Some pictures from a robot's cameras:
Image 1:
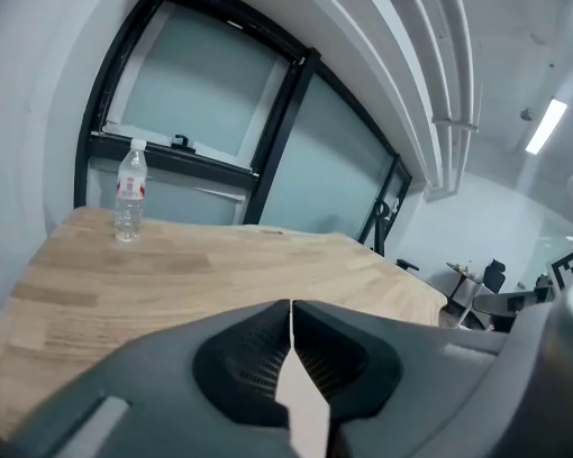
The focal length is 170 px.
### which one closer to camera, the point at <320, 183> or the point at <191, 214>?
The point at <191, 214>.

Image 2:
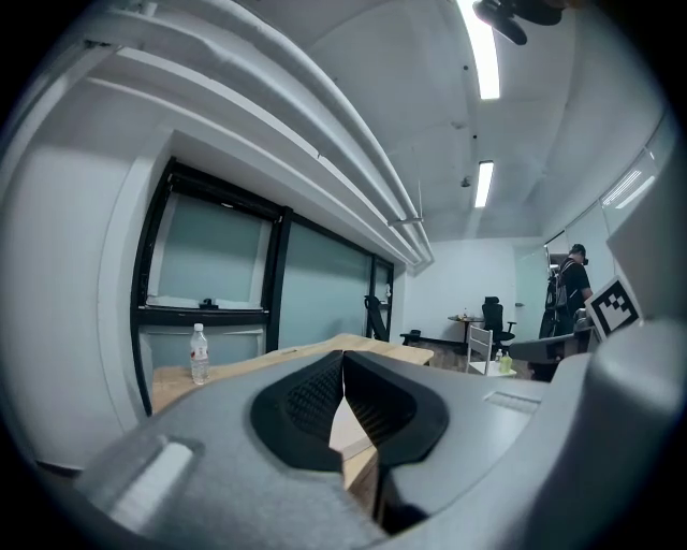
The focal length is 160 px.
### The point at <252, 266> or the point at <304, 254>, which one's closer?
The point at <252, 266>.

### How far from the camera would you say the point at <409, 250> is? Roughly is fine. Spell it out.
Three thousand seventy-six millimetres.

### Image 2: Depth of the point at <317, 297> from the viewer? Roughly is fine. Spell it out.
One thousand six hundred eighty-seven millimetres.

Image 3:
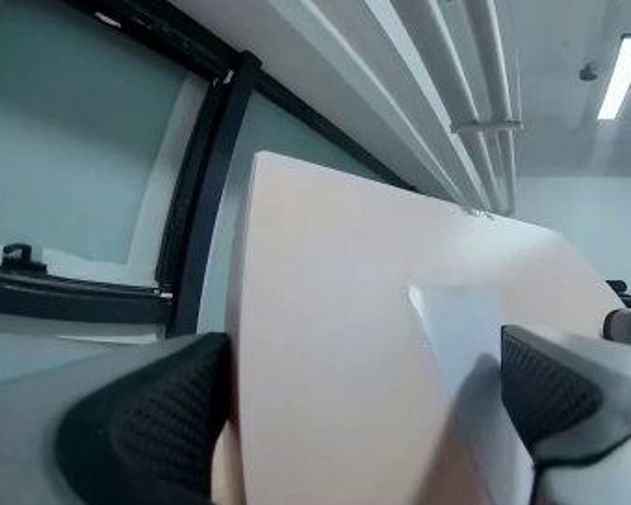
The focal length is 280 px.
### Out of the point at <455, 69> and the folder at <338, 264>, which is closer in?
The folder at <338, 264>.

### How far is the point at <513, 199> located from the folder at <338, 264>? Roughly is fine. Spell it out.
Three thousand four hundred eighty-three millimetres.

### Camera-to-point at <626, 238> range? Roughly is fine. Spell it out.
Two thousand two hundred nine millimetres.

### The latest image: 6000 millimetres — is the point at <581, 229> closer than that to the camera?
Yes.

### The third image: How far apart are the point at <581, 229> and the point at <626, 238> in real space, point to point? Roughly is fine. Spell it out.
Six hundred fourteen millimetres.

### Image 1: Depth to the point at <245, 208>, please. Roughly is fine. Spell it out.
One thousand fifty-three millimetres.

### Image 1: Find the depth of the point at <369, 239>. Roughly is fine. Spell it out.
Two thousand four hundred eight millimetres.

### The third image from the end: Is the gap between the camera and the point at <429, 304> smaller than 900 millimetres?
Yes.

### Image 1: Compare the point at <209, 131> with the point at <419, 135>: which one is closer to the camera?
The point at <209, 131>.

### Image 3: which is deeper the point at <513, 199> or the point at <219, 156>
The point at <513, 199>.

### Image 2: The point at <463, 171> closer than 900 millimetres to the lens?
No.

